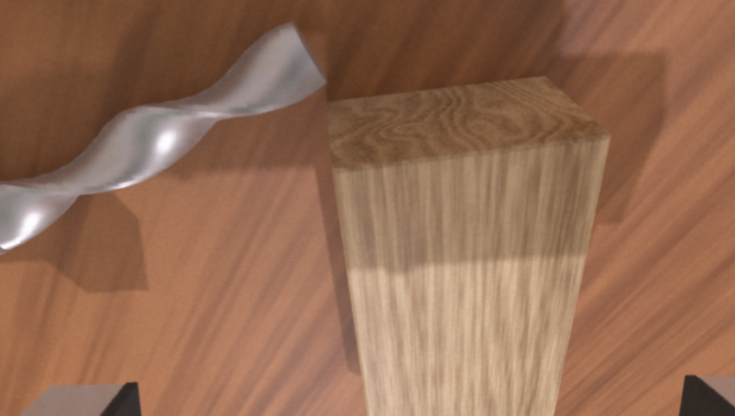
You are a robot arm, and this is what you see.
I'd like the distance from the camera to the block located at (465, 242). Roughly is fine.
Approximately 4 in
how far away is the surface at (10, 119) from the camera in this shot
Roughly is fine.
Approximately 4 in
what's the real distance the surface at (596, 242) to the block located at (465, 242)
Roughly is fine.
Approximately 2 in
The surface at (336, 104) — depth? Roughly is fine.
Approximately 4 in
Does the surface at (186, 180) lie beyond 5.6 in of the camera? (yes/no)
No
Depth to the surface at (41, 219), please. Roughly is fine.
Approximately 4 in
